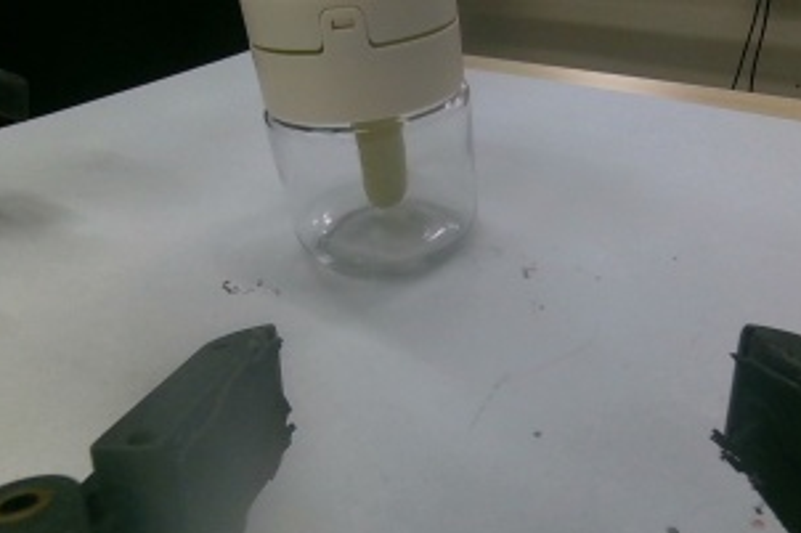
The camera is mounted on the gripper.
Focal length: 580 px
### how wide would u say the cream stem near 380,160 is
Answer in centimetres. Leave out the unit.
1.6

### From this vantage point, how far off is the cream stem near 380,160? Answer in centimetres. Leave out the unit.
22.0

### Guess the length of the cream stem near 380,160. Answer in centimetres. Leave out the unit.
3.4

